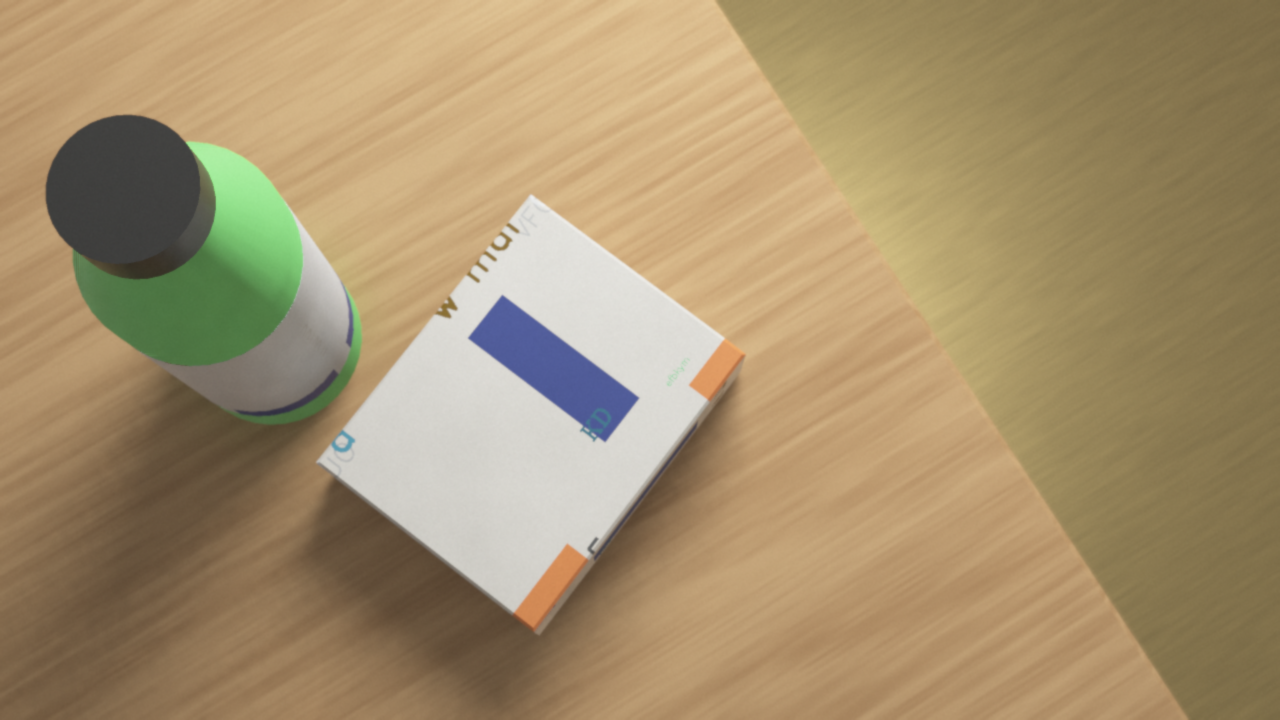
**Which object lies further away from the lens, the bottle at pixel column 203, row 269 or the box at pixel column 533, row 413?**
box

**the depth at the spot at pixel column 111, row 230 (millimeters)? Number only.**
339

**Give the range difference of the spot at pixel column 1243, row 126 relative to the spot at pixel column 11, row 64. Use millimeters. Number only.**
821

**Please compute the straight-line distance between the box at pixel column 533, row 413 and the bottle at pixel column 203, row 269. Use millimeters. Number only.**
117

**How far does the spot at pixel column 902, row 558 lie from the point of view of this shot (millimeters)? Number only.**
475

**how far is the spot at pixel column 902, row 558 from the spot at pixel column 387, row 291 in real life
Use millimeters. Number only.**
159

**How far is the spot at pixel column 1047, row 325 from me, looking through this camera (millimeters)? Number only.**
1293

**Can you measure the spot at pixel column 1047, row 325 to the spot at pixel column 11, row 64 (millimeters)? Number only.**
927

